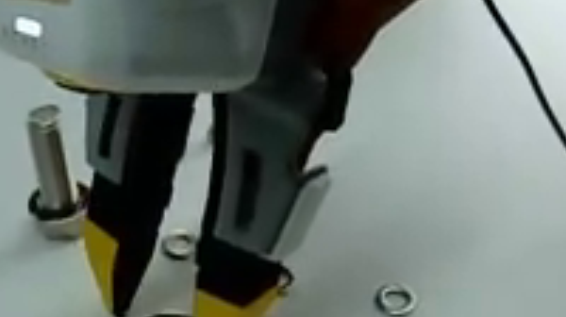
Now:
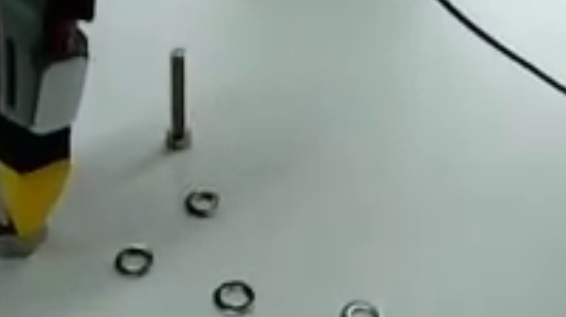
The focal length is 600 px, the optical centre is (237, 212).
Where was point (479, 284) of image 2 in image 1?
[503, 283]
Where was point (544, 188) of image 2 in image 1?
out of view
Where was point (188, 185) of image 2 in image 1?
hidden
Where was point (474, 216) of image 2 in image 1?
[498, 220]
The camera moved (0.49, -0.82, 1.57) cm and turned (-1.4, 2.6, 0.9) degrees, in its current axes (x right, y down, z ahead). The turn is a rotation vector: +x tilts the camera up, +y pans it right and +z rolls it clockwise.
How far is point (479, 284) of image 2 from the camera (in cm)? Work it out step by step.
Match in image 1: (503, 283)
Lens distortion: too large to triangulate
Depth ≈ 27.9 cm
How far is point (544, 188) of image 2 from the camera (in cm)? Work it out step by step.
Match in image 1: out of view, so can't triangulate
Depth ≈ 34.3 cm
